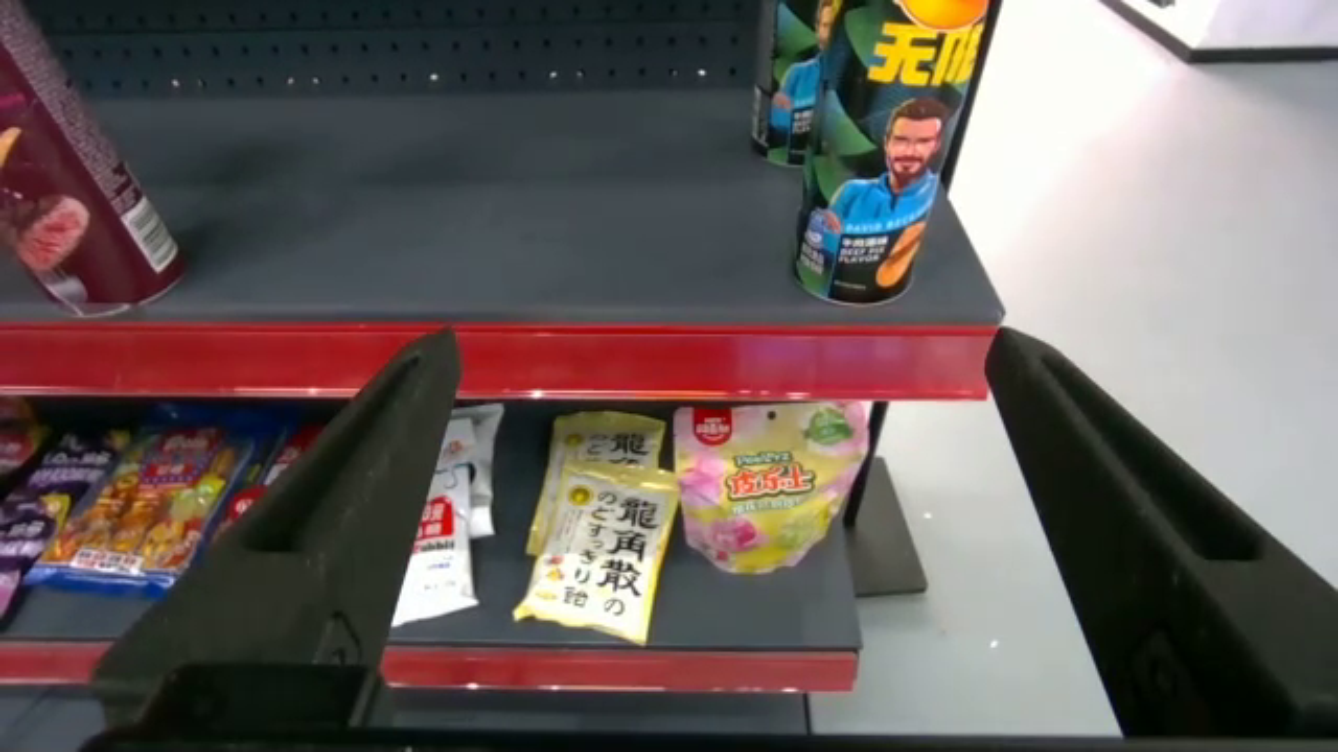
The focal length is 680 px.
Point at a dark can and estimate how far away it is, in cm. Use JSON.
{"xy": [900, 59], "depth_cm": 27.4}
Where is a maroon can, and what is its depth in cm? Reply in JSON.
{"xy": [90, 241], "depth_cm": 33.3}
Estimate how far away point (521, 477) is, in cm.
82.3
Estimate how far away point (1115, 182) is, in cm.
222.4
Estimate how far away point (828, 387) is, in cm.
37.6
